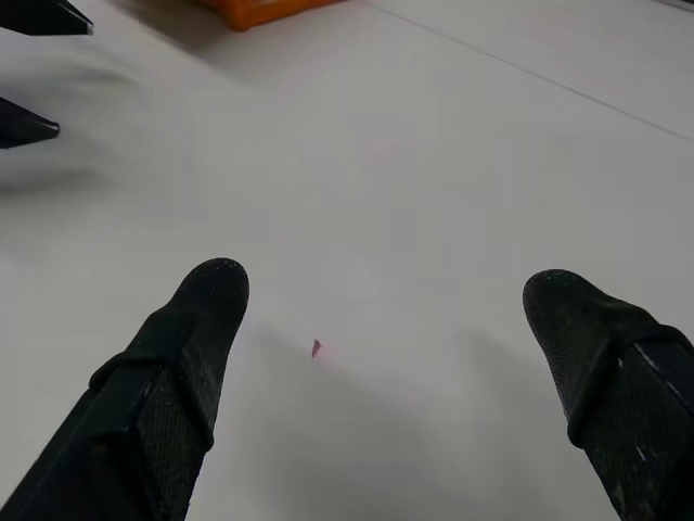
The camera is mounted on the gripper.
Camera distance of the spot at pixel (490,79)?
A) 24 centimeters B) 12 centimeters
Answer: A)
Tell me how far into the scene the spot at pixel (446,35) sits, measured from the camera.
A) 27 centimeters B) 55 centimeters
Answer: A)
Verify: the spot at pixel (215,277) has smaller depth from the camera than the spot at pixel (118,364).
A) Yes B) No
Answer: B)
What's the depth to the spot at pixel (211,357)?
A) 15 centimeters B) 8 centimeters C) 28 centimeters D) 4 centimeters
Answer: B)
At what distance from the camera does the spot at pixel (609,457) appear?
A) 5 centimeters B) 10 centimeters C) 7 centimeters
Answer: C)
